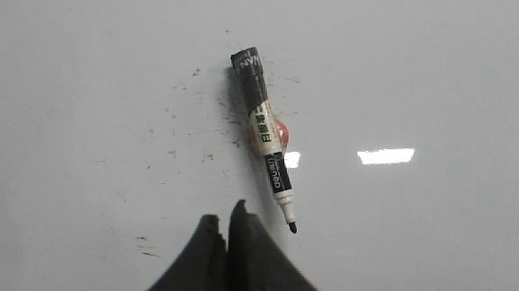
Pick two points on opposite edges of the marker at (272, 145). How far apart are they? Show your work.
Real size ≈ 13.1 cm
Edges: (243, 50), (295, 220)
Size in pixels = √((295 - 243)² + (220 - 50)²) = 178 px
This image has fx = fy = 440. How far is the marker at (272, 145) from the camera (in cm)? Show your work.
Depth = focal length × real size / size in pixels = 440 × 13.1 / 178 = 32.4 cm
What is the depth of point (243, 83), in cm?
32.6
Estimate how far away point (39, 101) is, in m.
0.35
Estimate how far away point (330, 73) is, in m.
0.35
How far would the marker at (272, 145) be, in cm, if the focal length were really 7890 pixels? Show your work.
Depth = focal length × real size / size in pixels = 7890 × 13.1 / 178 = 580.7 cm
